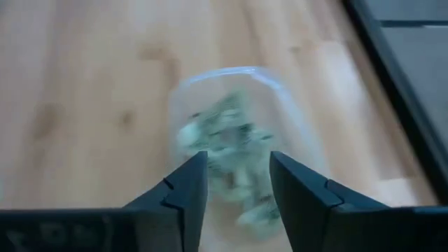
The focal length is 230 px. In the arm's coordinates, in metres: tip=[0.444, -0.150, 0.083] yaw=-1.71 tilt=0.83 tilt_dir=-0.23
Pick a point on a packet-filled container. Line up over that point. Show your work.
Packet-filled container: pixel (273, 111)
Spot straight below the gripper: (226, 193)
Gap right in the image ≈ 0.048 m
Gap up in the image ≈ 0.082 m
Image right, in the arm's axes = (cos(yaw), sin(yaw)) = (cos(-1.71), sin(-1.71)) = (-0.139, -0.990)
Image up, in the arm's axes = (-sin(yaw), cos(yaw)) = (0.990, -0.139)
Move = gap right * image right + gap up * image up = 0.048 * (-0.139, -0.990) + 0.082 * (0.990, -0.139) = (0.075, -0.059) m
Target = tip + move = (0.444, -0.150) + (0.075, -0.059) = (0.519, -0.209) m
Length of the move = sqrt(0.075^2 + (-0.059)^2) = 0.095 m
Lined up before the move (within 0.02 m)? 0.095 >= 0.02, so no
